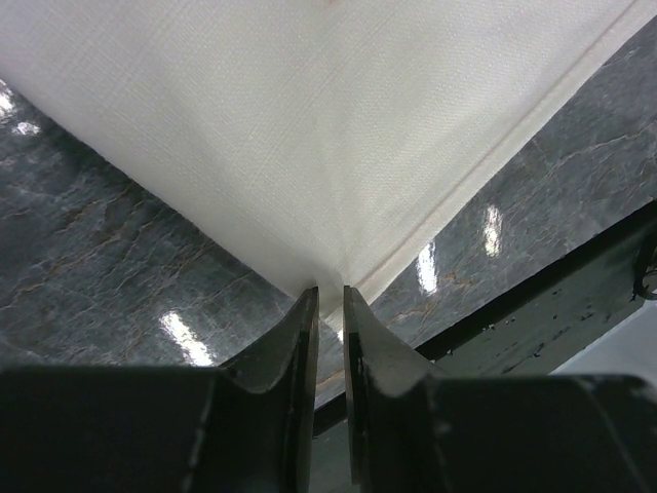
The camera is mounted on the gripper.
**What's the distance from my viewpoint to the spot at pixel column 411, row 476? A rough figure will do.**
4 cm.

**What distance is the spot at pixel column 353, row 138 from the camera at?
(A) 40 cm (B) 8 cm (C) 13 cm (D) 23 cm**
(C) 13 cm

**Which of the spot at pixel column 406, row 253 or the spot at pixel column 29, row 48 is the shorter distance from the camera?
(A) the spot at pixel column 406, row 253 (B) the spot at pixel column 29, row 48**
(B) the spot at pixel column 29, row 48

